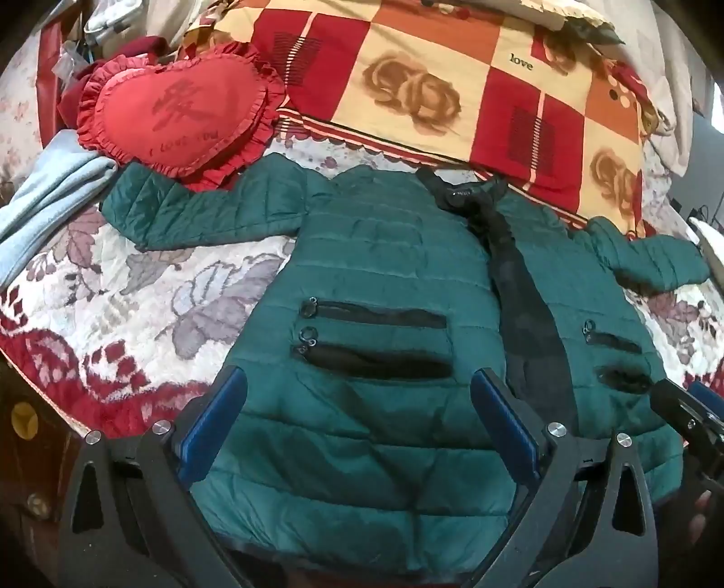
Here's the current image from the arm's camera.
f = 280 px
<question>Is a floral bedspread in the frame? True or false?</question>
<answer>true</answer>
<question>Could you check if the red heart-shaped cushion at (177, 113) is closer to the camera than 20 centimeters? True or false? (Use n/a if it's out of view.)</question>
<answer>false</answer>
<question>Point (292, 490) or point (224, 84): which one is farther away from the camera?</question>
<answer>point (224, 84)</answer>
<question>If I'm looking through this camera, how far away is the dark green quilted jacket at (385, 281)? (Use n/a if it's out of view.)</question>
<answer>24.4 centimeters</answer>
